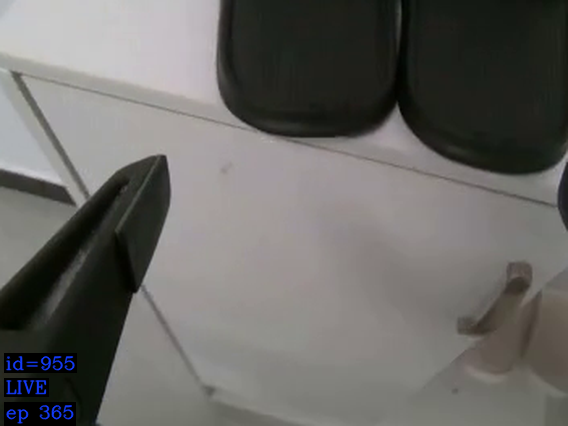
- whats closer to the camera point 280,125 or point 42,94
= point 280,125
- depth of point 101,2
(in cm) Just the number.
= 27.0
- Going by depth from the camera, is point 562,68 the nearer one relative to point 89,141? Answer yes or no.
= yes
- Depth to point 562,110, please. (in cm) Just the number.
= 21.9
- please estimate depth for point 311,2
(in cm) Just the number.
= 23.8
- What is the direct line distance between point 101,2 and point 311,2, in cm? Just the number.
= 10.8
